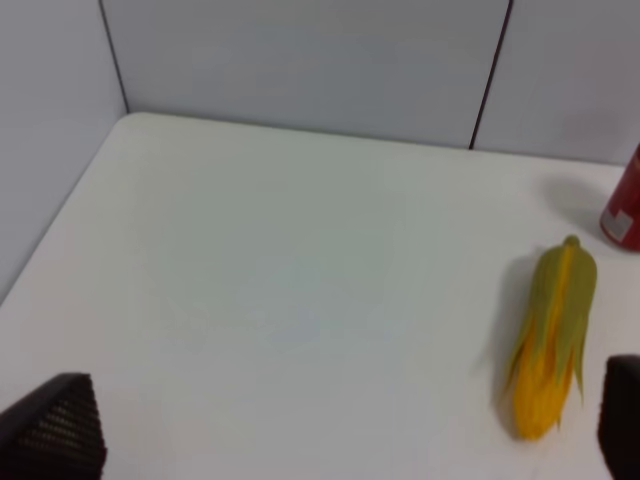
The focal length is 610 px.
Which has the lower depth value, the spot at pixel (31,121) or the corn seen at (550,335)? corn seen at (550,335)
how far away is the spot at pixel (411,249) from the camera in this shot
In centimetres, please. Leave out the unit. 51.9
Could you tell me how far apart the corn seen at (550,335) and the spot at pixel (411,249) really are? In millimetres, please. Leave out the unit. 143
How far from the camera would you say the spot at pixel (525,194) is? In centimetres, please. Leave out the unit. 58.3
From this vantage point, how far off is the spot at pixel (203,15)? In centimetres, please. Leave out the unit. 56.9
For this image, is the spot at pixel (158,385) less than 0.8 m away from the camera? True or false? True
